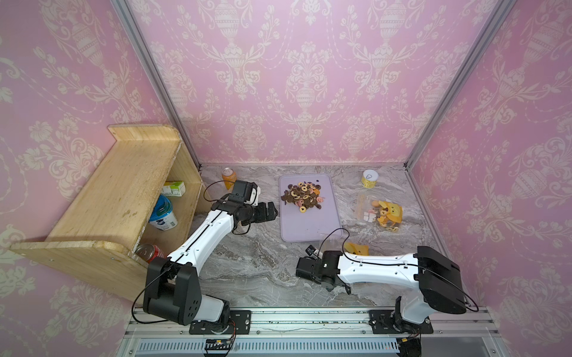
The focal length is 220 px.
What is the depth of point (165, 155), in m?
0.66
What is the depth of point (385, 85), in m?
0.92
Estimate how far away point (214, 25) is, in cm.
75.8
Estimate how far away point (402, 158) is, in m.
1.25
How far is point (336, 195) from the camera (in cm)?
109.5
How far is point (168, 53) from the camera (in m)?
0.83
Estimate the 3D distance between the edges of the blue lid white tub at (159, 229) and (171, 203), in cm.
10.2
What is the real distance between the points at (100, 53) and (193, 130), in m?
0.47
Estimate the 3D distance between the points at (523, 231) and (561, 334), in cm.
26.1
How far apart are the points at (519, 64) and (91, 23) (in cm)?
124.8
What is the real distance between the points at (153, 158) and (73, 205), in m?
0.21
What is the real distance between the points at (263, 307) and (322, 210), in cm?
47.8
